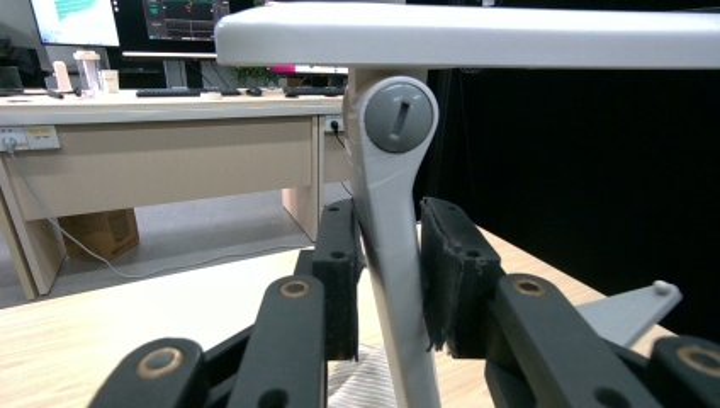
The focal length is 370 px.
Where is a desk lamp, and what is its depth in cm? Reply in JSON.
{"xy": [391, 39], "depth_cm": 6.0}
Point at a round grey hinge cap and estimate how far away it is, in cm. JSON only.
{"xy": [398, 111], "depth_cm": 7.2}
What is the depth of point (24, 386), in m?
0.345
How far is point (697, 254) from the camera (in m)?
0.947
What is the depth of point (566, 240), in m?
1.242
